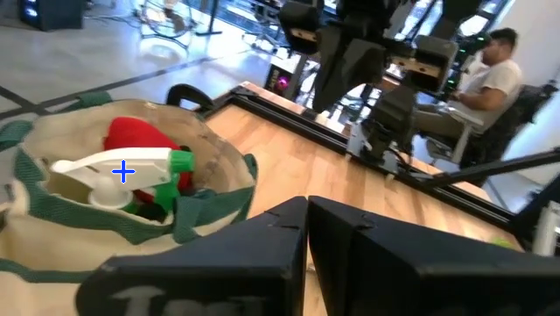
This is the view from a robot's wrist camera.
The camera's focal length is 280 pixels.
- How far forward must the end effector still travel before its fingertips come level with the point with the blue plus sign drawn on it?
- 8.0 cm.
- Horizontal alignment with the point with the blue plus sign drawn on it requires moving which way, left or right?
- Left.
